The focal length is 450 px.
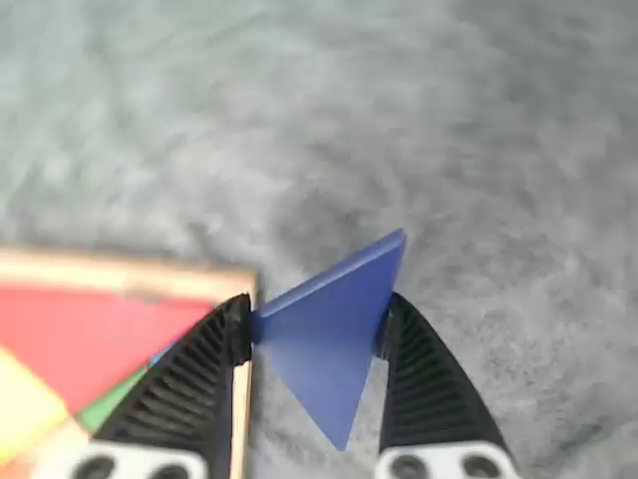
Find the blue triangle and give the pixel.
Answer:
(333, 349)

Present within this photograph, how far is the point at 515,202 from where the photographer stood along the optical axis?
0.149 metres

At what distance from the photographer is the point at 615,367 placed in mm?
166

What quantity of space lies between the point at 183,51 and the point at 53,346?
124mm

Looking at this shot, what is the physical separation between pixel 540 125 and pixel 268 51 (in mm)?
87

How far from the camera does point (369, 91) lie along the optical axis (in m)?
0.139

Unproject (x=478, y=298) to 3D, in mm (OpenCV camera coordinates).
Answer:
(58, 23, 160)

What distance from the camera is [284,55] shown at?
0.136 metres

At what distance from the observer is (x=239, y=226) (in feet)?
0.510

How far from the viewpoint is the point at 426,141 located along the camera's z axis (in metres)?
0.144

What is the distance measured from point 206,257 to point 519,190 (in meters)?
0.108

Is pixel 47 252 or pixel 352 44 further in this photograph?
pixel 47 252

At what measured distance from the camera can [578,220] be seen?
15.0 centimetres

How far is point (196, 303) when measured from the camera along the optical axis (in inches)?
6.53

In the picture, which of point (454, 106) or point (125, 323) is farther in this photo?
point (125, 323)

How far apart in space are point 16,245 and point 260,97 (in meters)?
0.105

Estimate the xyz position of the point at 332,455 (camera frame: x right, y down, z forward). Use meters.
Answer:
(0.008, 0.092, 0.189)
